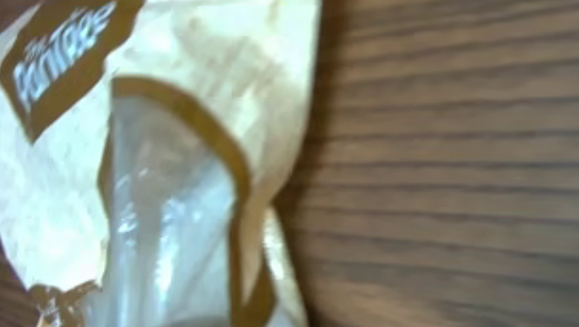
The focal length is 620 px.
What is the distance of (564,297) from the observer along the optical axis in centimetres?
12.6

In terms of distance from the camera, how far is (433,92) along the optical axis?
0.155 metres

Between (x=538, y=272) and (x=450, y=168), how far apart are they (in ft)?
0.110

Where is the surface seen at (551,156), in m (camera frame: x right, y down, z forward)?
(0.060, -0.002, 0.133)

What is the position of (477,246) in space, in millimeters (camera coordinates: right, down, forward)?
(45, 20, 140)

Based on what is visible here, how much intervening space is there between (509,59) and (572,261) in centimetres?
5.1

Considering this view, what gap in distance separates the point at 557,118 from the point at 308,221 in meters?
0.073

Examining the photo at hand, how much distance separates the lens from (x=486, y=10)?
0.149 meters

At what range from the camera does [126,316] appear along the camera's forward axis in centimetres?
14.8

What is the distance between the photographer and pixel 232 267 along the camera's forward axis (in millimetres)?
153

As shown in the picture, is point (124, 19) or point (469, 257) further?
point (124, 19)

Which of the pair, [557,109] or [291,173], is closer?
[557,109]

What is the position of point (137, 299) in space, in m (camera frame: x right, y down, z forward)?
(-0.033, 0.031, 0.147)

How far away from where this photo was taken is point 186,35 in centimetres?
15.8

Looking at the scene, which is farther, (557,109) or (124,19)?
(124,19)

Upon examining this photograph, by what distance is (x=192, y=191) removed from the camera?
0.489 ft

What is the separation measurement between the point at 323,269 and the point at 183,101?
56 millimetres

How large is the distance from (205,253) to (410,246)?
49 mm

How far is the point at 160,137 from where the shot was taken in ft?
0.495

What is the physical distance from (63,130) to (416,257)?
0.346 feet

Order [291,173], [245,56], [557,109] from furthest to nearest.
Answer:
[291,173] > [245,56] > [557,109]

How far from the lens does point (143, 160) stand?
0.495 feet

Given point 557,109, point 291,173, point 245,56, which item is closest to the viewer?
point 557,109
